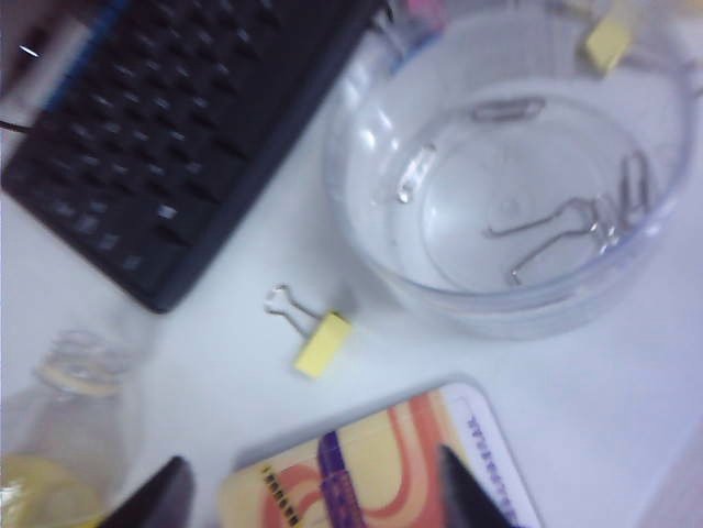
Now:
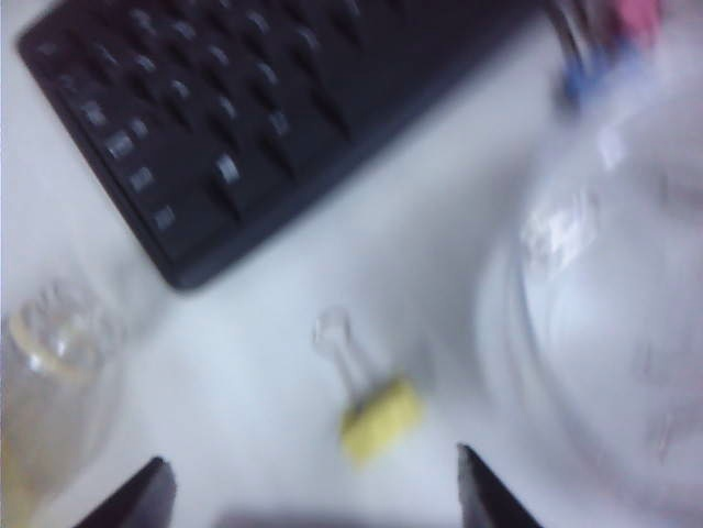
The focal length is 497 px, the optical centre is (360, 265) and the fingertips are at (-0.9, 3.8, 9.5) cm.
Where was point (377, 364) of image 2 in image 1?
[315, 310]
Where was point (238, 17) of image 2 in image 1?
[148, 105]
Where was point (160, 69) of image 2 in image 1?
[102, 161]
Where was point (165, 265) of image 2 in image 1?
[144, 297]
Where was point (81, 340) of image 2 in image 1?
[97, 365]
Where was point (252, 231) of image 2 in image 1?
[199, 250]
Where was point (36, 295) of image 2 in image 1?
[54, 346]
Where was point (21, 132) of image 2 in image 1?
[17, 247]
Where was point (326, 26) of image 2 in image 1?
[210, 88]
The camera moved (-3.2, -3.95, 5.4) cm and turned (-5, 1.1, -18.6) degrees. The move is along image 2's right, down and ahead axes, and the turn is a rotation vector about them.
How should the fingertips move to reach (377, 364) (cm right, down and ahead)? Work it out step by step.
Match in image 1: (315, 310)
Lens distortion: small
With the camera's turn undone = (315, 310) rotated by (5, -1.1, 18.6) degrees = (301, 249)
Shift in y = 249 − 364 = -115 px
Pixels from centre = 249 − 265 = -16 px
Depth = (focal length × move down − pixels from centre × move ahead) ÷ shift = (497 × (-3.95) − (-16) × 5.4) ÷ (-115) = (-1963.15 − (-86.4)) ÷ (-115) = -1876.75 ÷ (-115) = 16.3 cm
Right of the camera = (x − centre x) × depth ÷ focal length = (377 − 360) × 16.3 ÷ 497 = 0.6 cm
Down from the camera = (y − centre y) × depth ÷ focal length = (364 − 265) × 16.3 ÷ 497 = 3.2 cm
From the fingertips = (right, down, depth) − fingertips = (0.6, 3.2, 16.3) − (-0.9, 3.8, 9.5) = (1.5, -0.6, 6.8) cm
Between the fingers? no
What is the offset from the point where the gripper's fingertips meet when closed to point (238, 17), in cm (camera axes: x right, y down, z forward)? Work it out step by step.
Match in image 1: (148, 105)
Lens distortion: small
With the camera's turn undone = (148, 105) rotated by (5, -1.1, 18.6) degrees = (201, -10)
Shift in x = 201 − 238 = -37 px
Pixels from centre = 201 − 360 = -159 px
Depth = (focal length × move right − pixels from centre × move ahead) ÷ shift = (497 × (-3.2) − (-159) × 5.4) ÷ (-37) = (-1590.4 − (-858.6)) ÷ (-37) = -731.8 ÷ (-37) = 19.8 cm
Right of the camera = (x − centre x) × depth ÷ focal length = (238 − 360) × 19.8 ÷ 497 = -4.9 cm
Down from the camera = (y − centre y) × depth ÷ focal length = (17 − 265) × 19.8 ÷ 497 = -9.9 cm
From the fingertips = (right, down, depth) − fingertips = (-4.9, -9.9, 19.8) − (-0.9, 3.8, 9.5) = (-4.0, -13.7, 10.3) cm
Between the fingers? no
